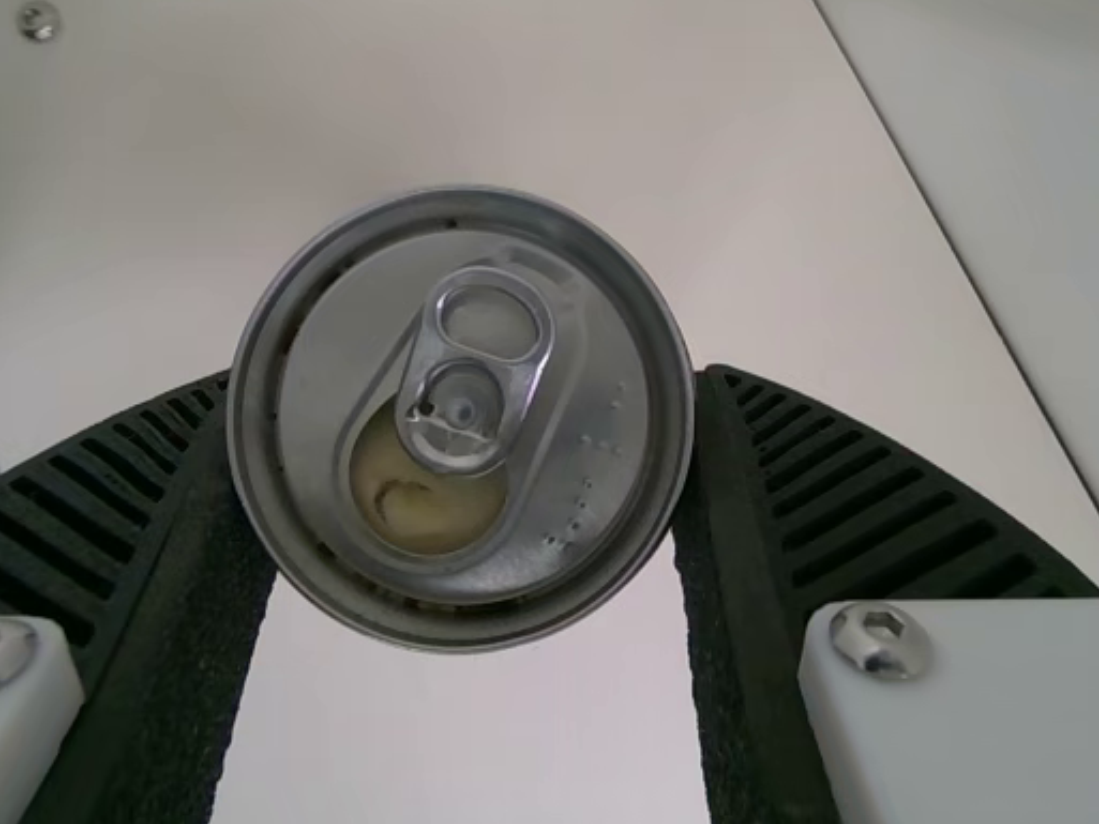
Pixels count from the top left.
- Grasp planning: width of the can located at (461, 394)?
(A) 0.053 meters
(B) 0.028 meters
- A
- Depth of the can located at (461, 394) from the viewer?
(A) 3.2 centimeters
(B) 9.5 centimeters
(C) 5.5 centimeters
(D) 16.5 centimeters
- B
